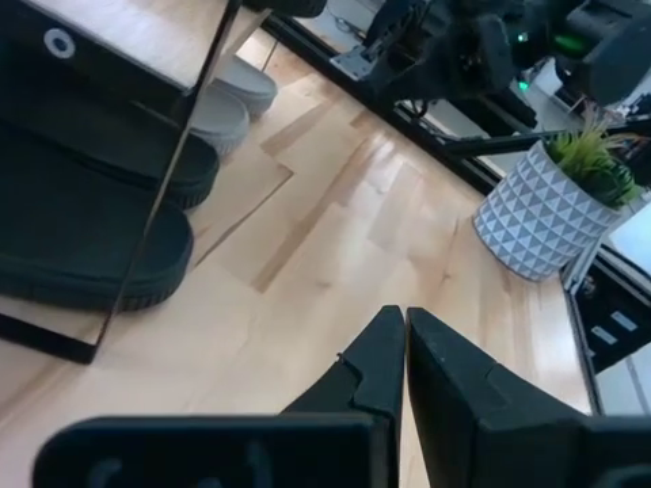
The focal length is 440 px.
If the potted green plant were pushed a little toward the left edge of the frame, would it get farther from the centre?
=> no
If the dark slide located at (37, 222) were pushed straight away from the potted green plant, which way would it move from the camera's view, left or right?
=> left
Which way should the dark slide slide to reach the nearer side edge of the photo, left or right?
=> left
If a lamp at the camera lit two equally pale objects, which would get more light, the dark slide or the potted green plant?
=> the dark slide
